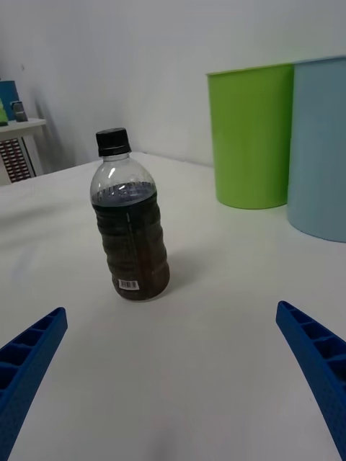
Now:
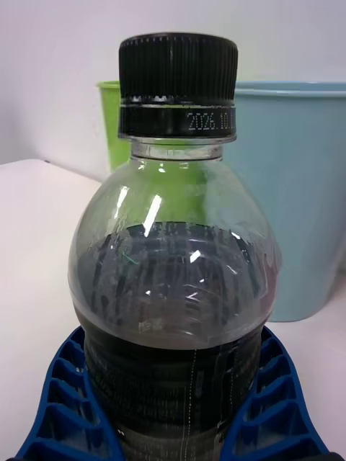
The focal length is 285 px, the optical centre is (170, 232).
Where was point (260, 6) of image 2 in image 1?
out of view
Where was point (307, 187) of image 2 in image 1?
out of view
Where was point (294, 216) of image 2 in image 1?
out of view
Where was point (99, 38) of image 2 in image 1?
[198, 44]
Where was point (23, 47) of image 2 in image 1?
[133, 61]
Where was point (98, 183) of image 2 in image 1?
[190, 164]
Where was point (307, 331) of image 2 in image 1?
out of view
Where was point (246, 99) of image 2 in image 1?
[323, 64]
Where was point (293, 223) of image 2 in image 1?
out of view
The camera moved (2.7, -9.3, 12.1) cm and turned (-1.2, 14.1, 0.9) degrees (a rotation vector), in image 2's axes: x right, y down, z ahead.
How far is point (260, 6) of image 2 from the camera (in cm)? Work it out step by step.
In image 1: out of view, so can't triangulate
Estimated depth ≈ 31.8 cm
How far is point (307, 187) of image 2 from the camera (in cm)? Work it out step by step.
In image 1: out of view, so can't triangulate
Estimated depth ≈ 21.8 cm
